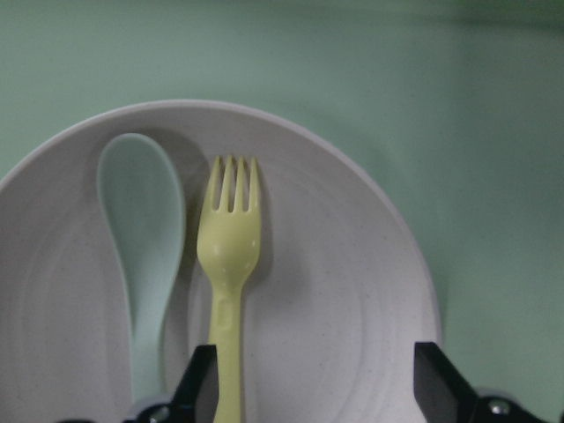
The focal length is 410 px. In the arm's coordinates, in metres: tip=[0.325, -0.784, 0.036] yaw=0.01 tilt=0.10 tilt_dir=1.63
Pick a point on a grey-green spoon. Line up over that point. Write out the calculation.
Grey-green spoon: pixel (139, 187)
Going straight down, the gripper lands at: (310, 338)
Offset right in the picture ~ -0.072 m
Offset up in the picture ~ 0.070 m
Picture right, in the arm's axes = (cos(yaw), sin(yaw)) = (cos(0.01), sin(0.01)) = (1.000, 0.010)
Picture up, in the arm's axes = (-sin(yaw), cos(yaw)) = (-0.010, 1.000)
Move = offset right * picture right + offset up * picture up = -0.072 * (1.000, 0.010) + 0.070 * (-0.010, 1.000) = (-0.073, 0.069) m
New position = tip + move = (0.325, -0.784) + (-0.073, 0.069) = (0.252, -0.715) m
Distance to move = sqrt((-0.073)**2 + 0.069**2) = 0.100 m
Lined up before the move (within 0.02 m)? 0.100 >= 0.02, so no
